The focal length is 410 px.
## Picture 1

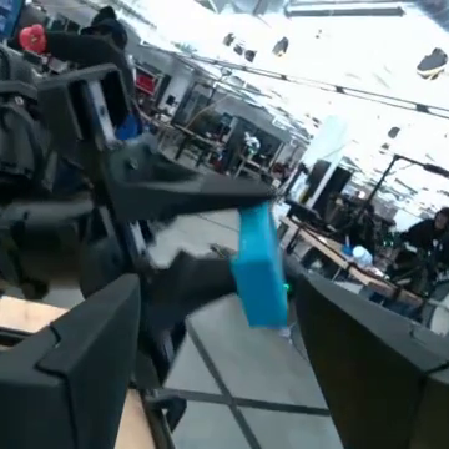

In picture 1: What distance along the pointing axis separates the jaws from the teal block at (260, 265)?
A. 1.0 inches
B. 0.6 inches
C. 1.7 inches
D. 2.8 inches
C
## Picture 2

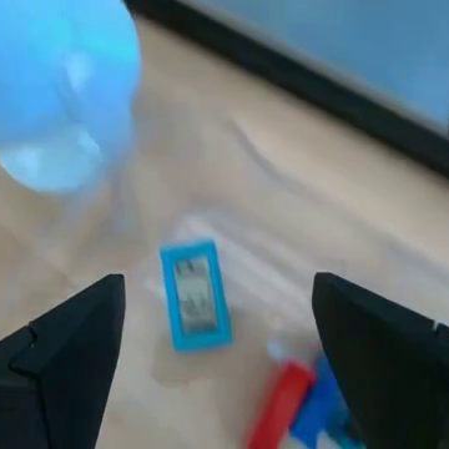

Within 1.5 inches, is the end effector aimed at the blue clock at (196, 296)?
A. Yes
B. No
B
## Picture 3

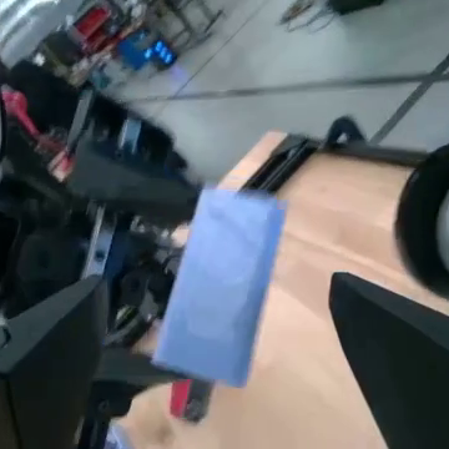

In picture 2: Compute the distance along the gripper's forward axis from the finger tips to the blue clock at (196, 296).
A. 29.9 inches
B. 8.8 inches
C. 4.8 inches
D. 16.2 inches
C
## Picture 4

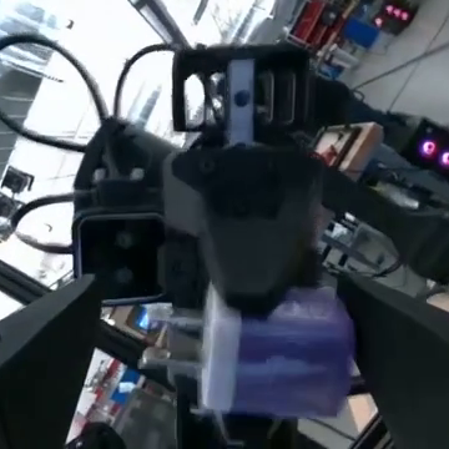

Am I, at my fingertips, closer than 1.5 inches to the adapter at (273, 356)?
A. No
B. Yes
B
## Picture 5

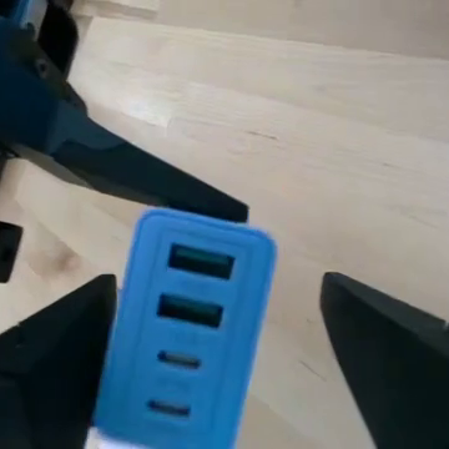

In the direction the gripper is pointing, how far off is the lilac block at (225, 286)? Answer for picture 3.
0.5 inches.
